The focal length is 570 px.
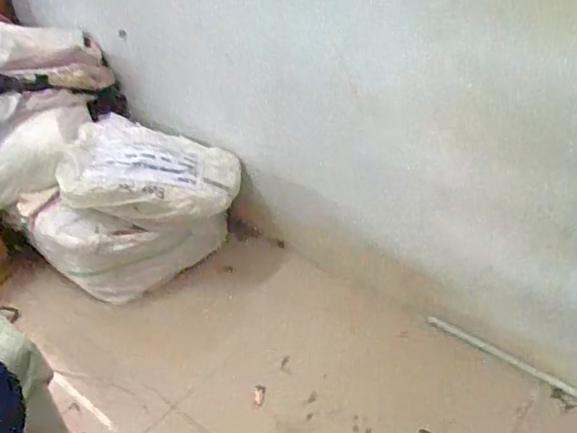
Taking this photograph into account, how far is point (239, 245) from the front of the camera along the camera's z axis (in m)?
1.59

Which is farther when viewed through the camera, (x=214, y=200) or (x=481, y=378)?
(x=214, y=200)

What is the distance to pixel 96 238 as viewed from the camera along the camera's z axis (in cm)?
136.2

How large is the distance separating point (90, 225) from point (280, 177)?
1.669ft

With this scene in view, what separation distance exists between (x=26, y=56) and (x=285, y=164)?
73.8cm

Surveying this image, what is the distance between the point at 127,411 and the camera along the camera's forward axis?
46.78 inches

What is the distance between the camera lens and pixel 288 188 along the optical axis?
5.130 feet

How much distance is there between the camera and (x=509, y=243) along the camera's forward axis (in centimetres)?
123.8

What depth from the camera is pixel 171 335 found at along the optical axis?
1377 mm

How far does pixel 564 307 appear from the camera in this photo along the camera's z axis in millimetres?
1193

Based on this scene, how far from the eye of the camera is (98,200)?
1.37 m

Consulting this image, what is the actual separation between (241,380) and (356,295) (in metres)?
0.39

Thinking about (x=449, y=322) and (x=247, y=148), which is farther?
(x=247, y=148)

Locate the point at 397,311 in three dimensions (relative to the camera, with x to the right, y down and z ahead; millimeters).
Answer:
(273, 239, 1431)

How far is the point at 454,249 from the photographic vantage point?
1.35 m

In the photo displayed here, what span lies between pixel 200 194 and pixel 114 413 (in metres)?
0.52

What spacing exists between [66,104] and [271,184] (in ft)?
1.90

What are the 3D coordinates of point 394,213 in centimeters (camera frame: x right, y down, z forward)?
(26.1, -0.8, 141.0)

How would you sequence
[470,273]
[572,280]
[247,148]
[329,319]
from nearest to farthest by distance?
[572,280] → [470,273] → [329,319] → [247,148]

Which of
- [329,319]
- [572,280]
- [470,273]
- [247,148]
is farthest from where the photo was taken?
[247,148]

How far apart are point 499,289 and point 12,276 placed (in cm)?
120.0

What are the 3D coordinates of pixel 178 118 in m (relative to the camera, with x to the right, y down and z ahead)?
(-0.331, -0.292, 1.710)
